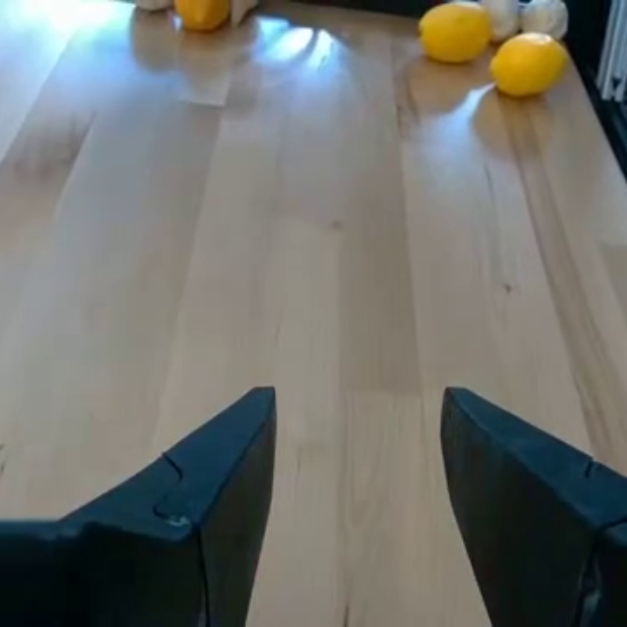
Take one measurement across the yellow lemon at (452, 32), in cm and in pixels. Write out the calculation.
Real size ≈ 6.2 cm
Edge pixels: (420, 32), (490, 32)
Size in the image = 490 - 420 = 70 px
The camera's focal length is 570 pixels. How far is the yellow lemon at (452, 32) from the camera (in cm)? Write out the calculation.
Distance from the camera = focal length * real size / size in the image = 570 * 6.2 / 70 = 50.5 cm
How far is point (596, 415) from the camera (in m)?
0.321
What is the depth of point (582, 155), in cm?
46.3
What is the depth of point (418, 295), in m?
0.357
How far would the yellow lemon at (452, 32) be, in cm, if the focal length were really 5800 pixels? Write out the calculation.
Distance from the camera = focal length * real size / size in the image = 5800 * 6.2 / 70 = 513.7 cm
